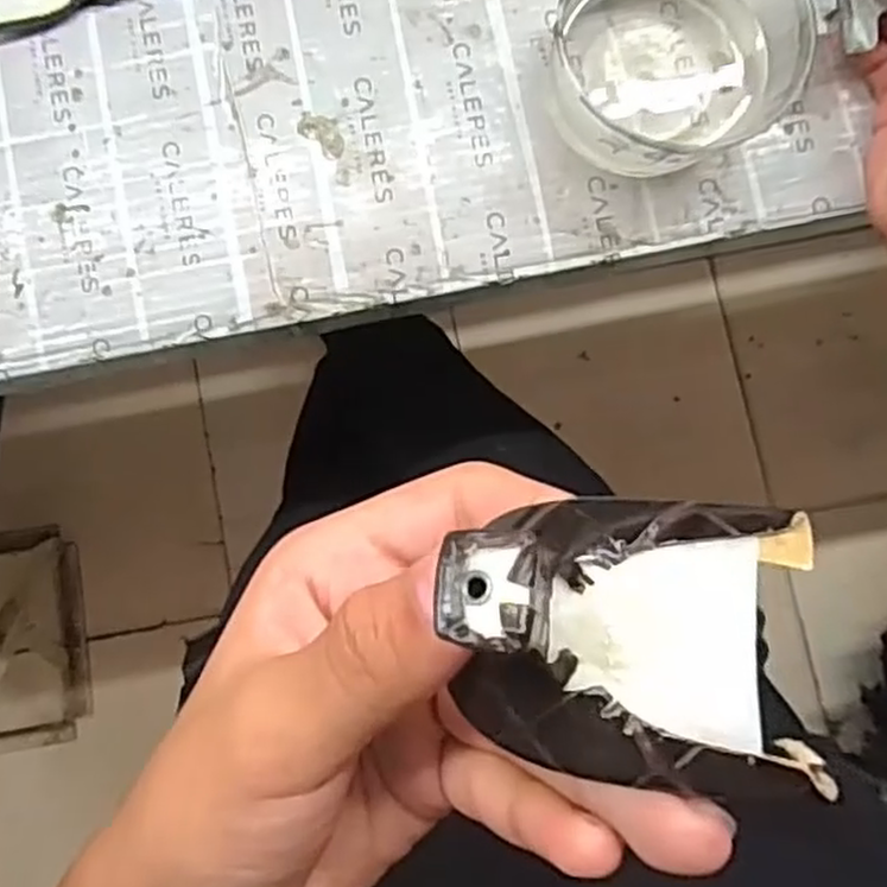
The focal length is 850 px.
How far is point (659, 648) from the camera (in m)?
0.118
